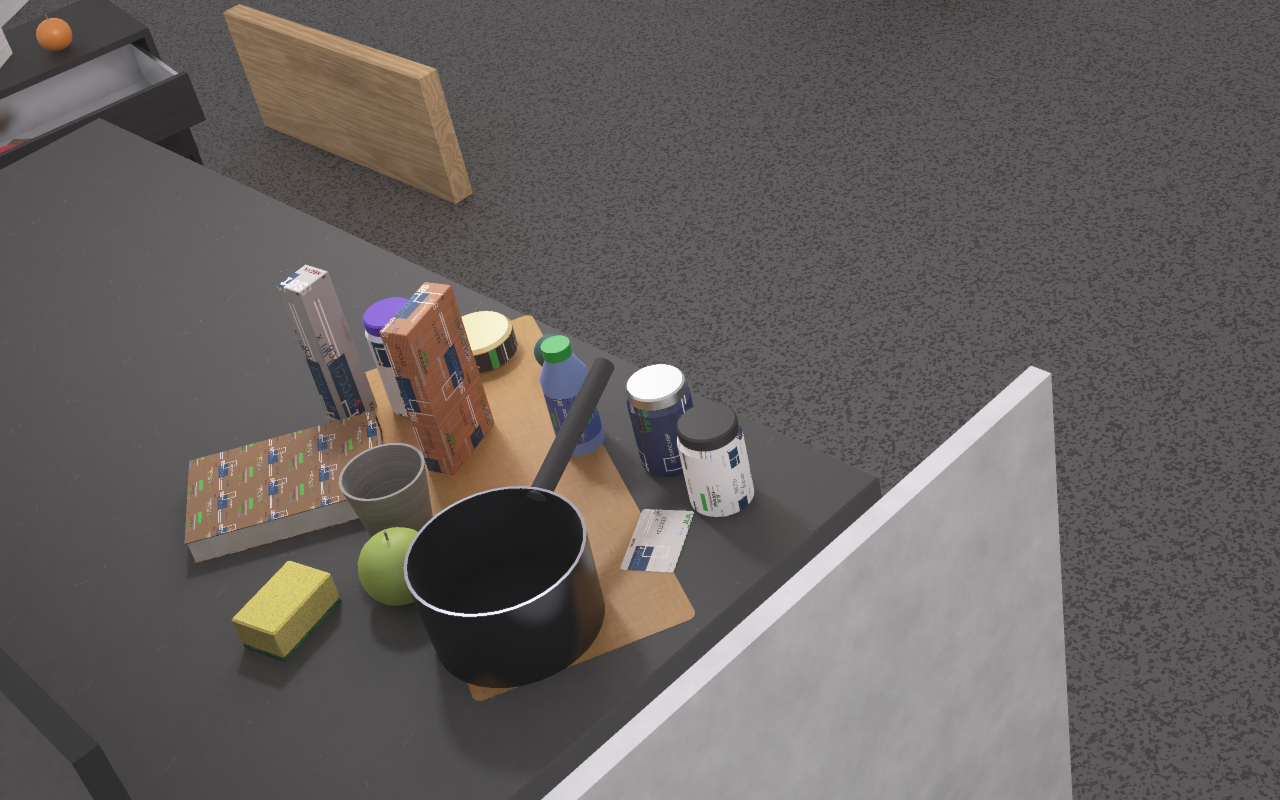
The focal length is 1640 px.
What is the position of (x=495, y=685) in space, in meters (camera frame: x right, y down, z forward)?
(-0.130, 0.257, 1.476)

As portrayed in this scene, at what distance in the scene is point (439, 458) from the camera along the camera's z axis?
172.6 centimetres

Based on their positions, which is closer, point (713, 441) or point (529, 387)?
point (713, 441)

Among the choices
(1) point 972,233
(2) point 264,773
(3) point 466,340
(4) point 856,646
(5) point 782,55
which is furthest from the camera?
(5) point 782,55

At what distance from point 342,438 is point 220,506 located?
5.82 inches

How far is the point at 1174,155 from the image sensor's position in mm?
3120

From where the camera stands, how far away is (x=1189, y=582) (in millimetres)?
2264

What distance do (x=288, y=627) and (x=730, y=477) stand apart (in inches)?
17.43

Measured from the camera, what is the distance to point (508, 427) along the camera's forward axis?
1.78 m

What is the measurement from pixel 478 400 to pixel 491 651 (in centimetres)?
38.4

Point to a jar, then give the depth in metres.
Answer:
[658,416], 1.613 metres

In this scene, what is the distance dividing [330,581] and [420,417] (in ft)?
0.67

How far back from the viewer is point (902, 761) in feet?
4.61

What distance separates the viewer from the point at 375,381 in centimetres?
190.2

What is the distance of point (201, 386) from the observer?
6.449 feet

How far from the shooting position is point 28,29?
3178mm

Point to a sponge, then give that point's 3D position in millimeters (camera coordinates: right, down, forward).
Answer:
[287, 611], at (-334, 201, 1555)

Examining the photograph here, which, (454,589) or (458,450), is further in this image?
(458,450)

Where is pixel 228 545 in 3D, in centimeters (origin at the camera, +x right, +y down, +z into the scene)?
(-42.6, 15.1, 169.6)
